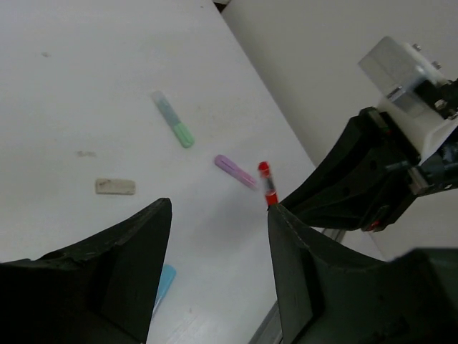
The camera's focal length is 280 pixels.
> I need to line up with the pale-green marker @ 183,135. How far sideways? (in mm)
left 80 millimetres
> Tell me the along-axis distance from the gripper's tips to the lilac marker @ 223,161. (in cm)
29.1 centimetres
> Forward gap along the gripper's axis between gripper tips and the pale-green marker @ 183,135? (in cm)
29.9 centimetres
